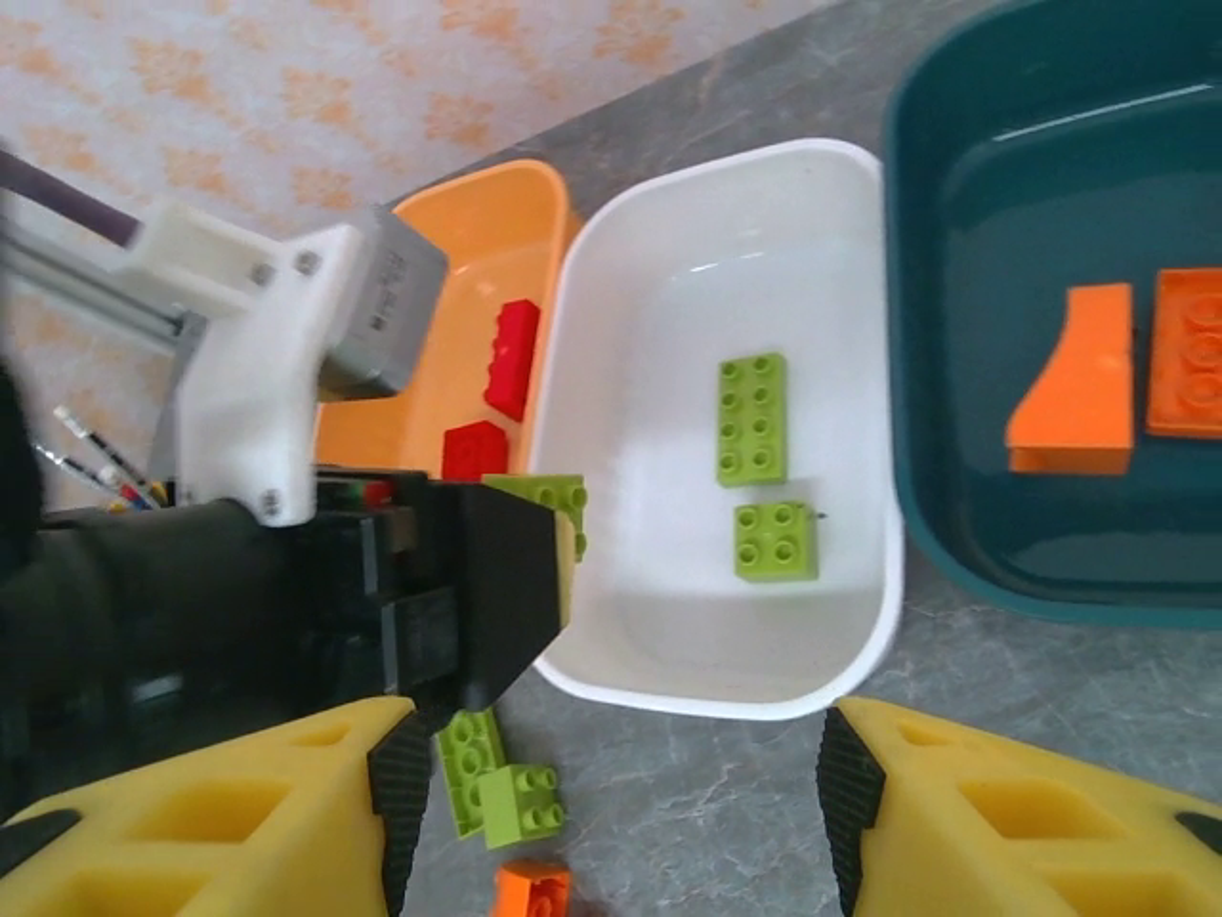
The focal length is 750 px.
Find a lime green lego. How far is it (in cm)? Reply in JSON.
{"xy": [524, 810], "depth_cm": 33.1}
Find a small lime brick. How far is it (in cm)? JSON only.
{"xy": [753, 447], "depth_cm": 35.0}
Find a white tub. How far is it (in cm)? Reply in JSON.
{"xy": [749, 253], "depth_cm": 39.0}
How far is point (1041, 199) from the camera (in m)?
0.33
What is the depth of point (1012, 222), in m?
0.33
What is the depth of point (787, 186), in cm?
34.6
